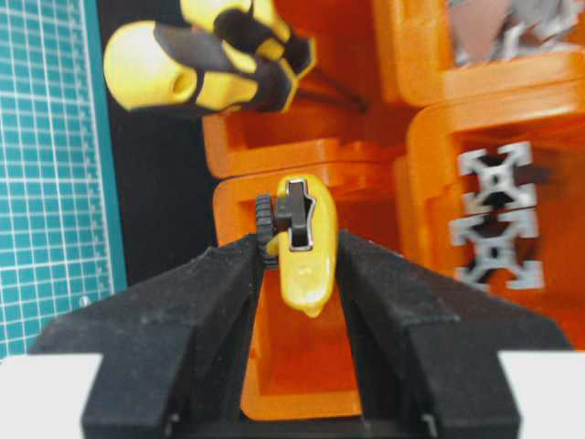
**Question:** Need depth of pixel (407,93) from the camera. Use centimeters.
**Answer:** I'd say 19.7 cm.

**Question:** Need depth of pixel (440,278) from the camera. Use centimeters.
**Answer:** I'd say 11.1 cm.

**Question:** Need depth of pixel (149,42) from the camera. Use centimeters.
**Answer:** I'd say 18.9 cm.

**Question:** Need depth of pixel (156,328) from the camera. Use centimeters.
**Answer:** I'd say 8.1 cm.

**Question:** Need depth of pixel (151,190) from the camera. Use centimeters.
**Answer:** I'd say 40.5 cm.

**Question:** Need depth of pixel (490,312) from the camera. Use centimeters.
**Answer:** I'd say 9.4 cm.

